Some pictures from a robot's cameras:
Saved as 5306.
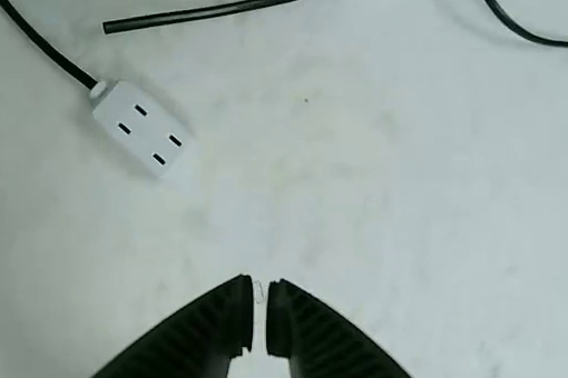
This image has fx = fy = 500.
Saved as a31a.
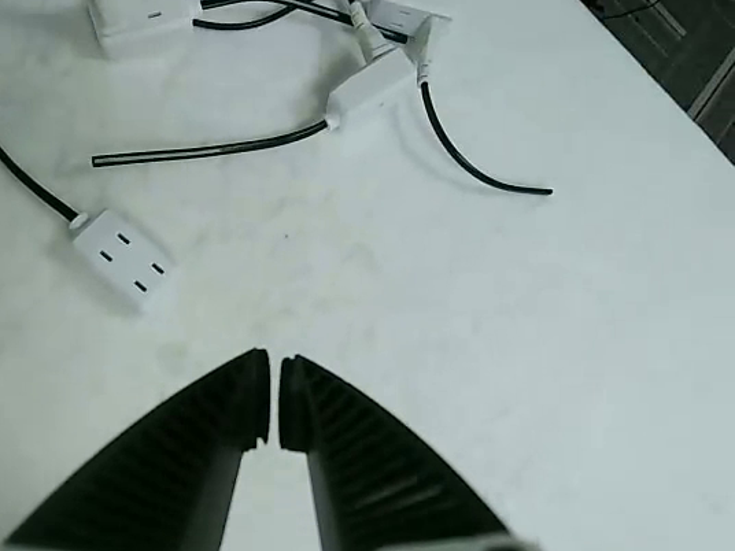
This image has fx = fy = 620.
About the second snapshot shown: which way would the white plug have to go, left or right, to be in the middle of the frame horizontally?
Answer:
Right
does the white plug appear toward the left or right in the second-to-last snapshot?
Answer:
Left
